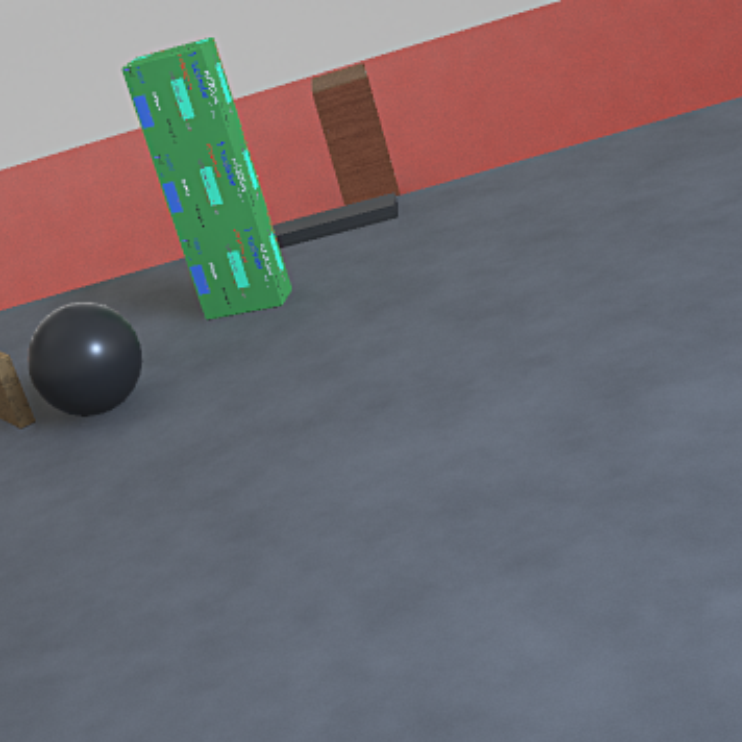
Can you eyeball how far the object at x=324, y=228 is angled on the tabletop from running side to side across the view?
Approx. 2°
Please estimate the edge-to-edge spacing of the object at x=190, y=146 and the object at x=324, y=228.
Approx. 0.100 m
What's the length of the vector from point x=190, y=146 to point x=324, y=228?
Approx. 0.183 m
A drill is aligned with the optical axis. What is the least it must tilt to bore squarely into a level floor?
Approx. 68°
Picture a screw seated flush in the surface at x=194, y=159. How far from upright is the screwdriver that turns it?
Approx. 90°
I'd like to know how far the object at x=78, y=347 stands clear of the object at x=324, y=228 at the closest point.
Approx. 0.225 m
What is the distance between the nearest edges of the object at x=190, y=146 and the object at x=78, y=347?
Approx. 0.097 m
